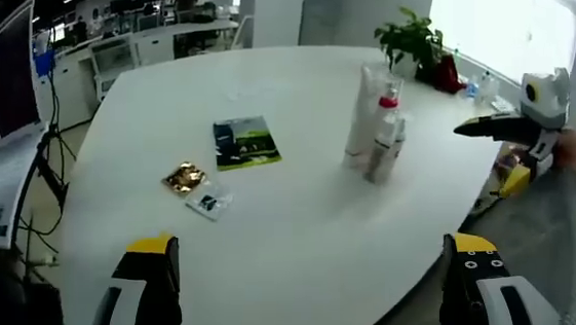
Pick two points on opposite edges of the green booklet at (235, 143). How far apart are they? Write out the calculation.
Real span: about 11.6 cm
Edges: (215, 147), (271, 137)
Span in the image = sqrt((271 - 215)^2 + (147 - 137)^2) = 57 px
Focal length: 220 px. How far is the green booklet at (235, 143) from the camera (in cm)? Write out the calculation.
Distance = focal length * real span / span in the image = 220 * 11.6 / 57 = 44.8 cm
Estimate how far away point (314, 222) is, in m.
0.29
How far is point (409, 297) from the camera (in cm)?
20.4
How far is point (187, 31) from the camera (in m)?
1.86
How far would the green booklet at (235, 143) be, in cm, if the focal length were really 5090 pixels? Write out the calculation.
Distance = focal length * real span / span in the image = 5090 * 11.6 / 57 = 1035.9 cm
